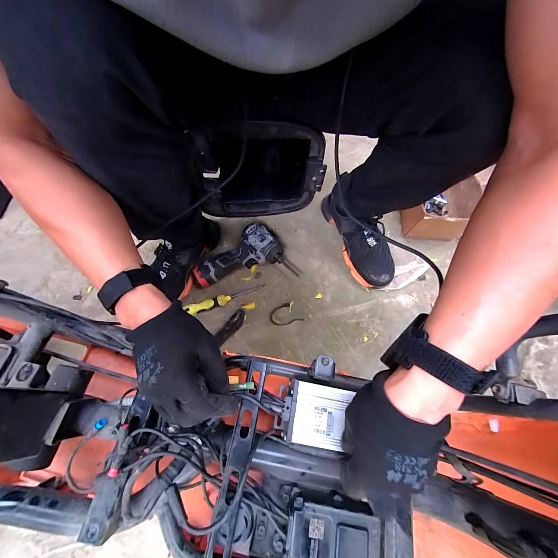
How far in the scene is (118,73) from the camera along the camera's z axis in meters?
0.184

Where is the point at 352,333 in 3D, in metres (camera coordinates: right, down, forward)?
(0.164, 0.123, 0.556)

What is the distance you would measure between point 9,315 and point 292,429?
1.170ft

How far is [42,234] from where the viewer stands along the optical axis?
0.660 m

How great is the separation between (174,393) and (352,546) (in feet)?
0.775

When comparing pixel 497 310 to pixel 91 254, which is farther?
pixel 91 254

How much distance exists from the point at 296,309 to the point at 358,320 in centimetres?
14.4

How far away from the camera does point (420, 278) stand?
23.49 inches

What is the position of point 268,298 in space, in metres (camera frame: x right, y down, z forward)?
(-0.024, 0.046, 0.586)

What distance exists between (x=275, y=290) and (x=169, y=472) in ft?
1.303

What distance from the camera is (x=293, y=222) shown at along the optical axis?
0.657m

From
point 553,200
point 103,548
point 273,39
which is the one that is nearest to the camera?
point 553,200

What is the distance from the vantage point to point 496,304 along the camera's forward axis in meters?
0.176

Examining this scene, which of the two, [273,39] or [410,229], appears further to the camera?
[410,229]

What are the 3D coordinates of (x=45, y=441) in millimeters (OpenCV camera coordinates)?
(-228, 159, 242)

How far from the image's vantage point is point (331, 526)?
0.841 ft

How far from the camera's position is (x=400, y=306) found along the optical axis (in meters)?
0.574

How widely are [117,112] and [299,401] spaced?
33.8cm

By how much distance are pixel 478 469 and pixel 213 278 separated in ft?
1.676

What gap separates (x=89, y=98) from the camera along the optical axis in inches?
7.38

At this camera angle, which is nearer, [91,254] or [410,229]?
[91,254]

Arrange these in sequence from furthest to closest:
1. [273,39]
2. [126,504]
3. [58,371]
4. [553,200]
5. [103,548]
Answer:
[103,548] > [58,371] > [126,504] > [273,39] > [553,200]

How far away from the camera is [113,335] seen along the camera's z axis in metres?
0.334
